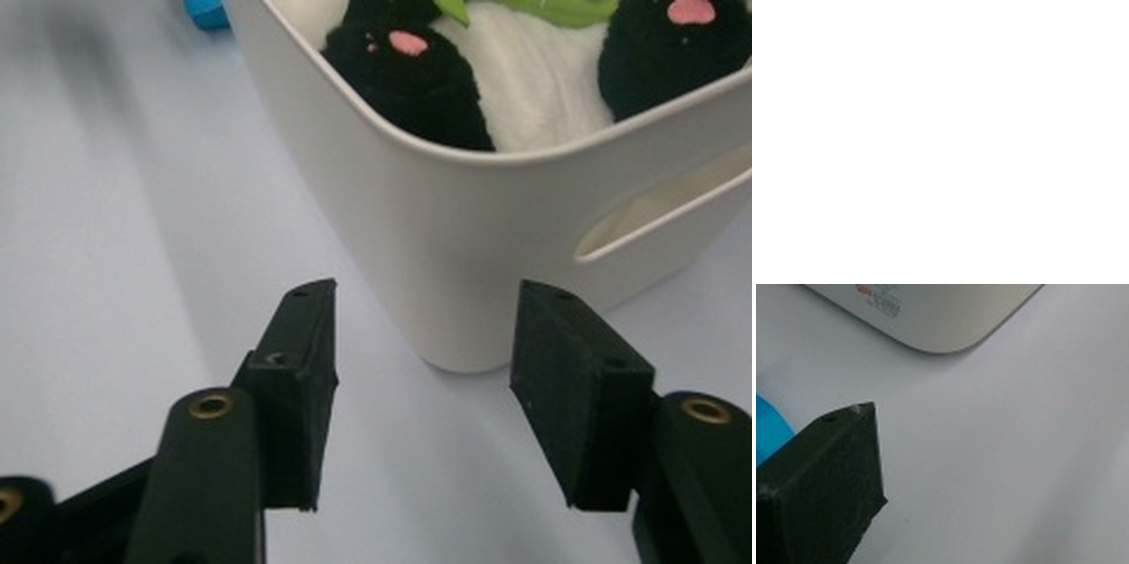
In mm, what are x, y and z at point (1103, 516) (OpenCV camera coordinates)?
(73, 42, 194)

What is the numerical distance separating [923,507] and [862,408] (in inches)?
4.24

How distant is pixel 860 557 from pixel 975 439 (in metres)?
0.072

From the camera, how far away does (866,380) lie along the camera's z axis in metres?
0.230

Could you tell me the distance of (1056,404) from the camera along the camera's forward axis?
22.8cm

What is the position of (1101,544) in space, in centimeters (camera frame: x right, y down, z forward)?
(6.9, 5.3, 18.6)

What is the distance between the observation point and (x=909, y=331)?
221 millimetres

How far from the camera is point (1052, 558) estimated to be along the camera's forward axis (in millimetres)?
183

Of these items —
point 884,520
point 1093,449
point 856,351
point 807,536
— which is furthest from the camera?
point 856,351

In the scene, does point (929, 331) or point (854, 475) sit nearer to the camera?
point (854, 475)

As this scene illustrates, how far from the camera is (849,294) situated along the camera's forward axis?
227 millimetres

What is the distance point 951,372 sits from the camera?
0.236 m

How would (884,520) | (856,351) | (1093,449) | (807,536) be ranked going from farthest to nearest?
(856,351) > (1093,449) > (884,520) > (807,536)

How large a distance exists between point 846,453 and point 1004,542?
0.119 metres

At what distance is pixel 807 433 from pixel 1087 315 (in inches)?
9.05

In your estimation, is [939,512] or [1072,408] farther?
[1072,408]

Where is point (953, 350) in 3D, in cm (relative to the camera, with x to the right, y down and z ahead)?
(0.6, -3.9, 23.1)

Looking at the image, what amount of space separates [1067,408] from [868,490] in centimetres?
15.6

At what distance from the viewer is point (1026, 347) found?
25.0 centimetres

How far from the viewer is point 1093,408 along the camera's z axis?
227 millimetres

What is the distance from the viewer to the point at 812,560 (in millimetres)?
74

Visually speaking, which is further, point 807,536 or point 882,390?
point 882,390
